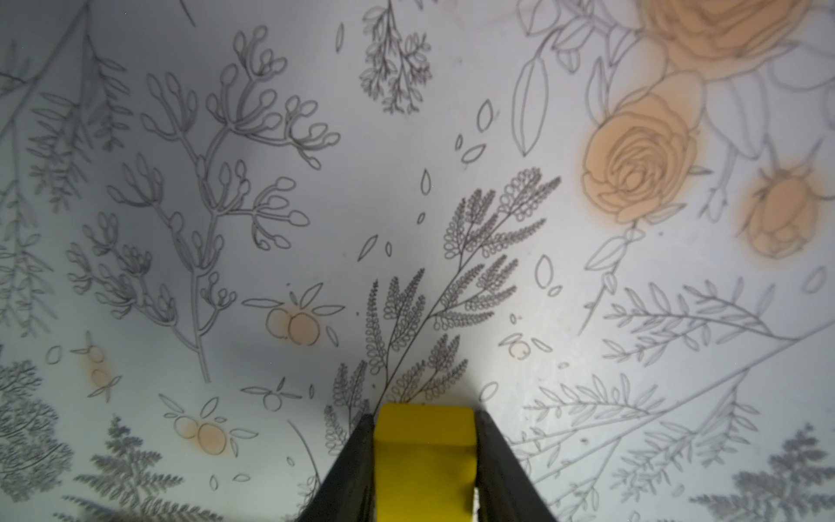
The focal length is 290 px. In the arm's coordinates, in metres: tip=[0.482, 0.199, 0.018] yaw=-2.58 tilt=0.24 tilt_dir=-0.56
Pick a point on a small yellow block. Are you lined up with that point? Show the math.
Small yellow block: at (424, 437)
Spot straight below the gripper: (423, 430)
Error right in the picture ≈ 0.002 m
Error up in the picture ≈ 0.006 m (as if seen from straight overhead; perspective puts the point's pixel below the landing spot)
Picture right, in the arm's axes = (cos(yaw), sin(yaw)) = (cos(-2.58), sin(-2.58)) = (-0.846, -0.533)
Picture up, in the arm's axes = (-sin(yaw), cos(yaw)) = (0.533, -0.846)
Move = error right × picture right + error up × picture up = 0.002 × (-0.846, -0.533) + 0.006 × (0.533, -0.846) = (0.002, -0.006) m
New position = tip + move = (0.482, 0.199) + (0.002, -0.006) = (0.484, 0.193) m
Distance to move = √(0.002² + (-0.006)²) = 0.006 m
Lined up (within 0.02 m)? 0.006 < 0.02, so yes
